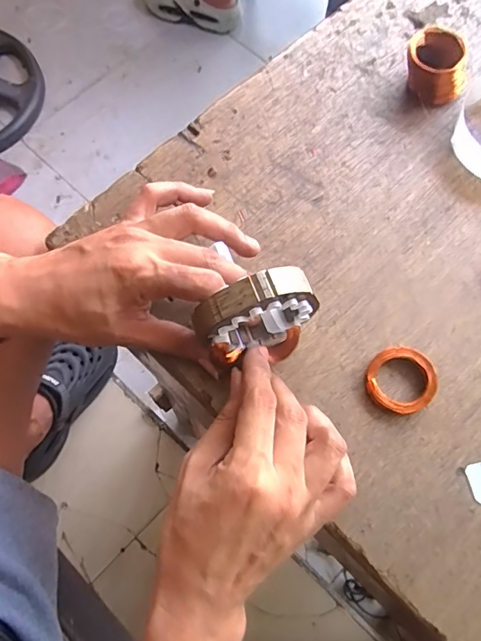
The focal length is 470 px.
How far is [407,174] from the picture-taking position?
0.376 metres

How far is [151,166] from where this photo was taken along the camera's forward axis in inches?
14.79

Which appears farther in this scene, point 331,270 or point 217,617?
point 331,270

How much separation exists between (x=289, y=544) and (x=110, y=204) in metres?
0.270

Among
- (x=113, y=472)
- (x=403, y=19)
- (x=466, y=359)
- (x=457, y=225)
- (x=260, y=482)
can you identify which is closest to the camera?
(x=260, y=482)

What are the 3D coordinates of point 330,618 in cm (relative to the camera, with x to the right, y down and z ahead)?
(13.6, 45.3, 67.1)

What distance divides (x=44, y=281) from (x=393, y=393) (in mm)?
235

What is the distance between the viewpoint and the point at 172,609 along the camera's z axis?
239 millimetres

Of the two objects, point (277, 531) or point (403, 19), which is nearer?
point (277, 531)

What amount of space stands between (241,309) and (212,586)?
14.8 centimetres

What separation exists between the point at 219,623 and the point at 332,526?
86 millimetres

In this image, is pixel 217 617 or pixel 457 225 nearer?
pixel 217 617

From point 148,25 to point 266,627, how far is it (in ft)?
4.800

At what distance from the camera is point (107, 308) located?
0.282m

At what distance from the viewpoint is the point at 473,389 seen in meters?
0.311

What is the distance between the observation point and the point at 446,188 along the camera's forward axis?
37.1 cm

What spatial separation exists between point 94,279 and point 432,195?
0.259 metres

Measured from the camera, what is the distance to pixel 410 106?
403 millimetres

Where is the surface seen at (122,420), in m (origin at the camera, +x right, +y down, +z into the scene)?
(-0.202, 0.174, 0.791)

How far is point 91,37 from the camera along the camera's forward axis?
1.373 meters

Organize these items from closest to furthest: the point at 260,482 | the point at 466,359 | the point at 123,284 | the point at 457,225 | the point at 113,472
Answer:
the point at 260,482 < the point at 123,284 < the point at 466,359 < the point at 457,225 < the point at 113,472

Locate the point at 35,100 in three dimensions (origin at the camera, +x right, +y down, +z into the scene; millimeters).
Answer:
(-515, -544, 1240)

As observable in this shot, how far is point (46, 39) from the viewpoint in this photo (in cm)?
136.0
